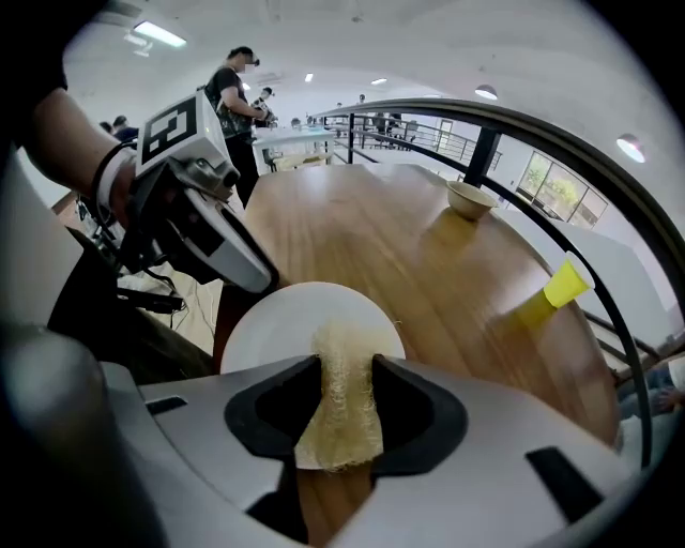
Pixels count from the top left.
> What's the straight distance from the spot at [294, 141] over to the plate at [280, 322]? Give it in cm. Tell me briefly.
Roughly 177.5 cm in a straight line.
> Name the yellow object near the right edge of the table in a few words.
A yellow cup
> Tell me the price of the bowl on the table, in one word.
Unknown
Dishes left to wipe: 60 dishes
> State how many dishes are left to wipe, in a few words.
60 dishes
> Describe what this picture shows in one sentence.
A gripper holds a rough, pale yellow fibrous piece over a white plate on a wooden table, with a bowl, a yellow cup, another handheld device and people in the background.
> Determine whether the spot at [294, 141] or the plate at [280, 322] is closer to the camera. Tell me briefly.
Closer: the plate at [280, 322]
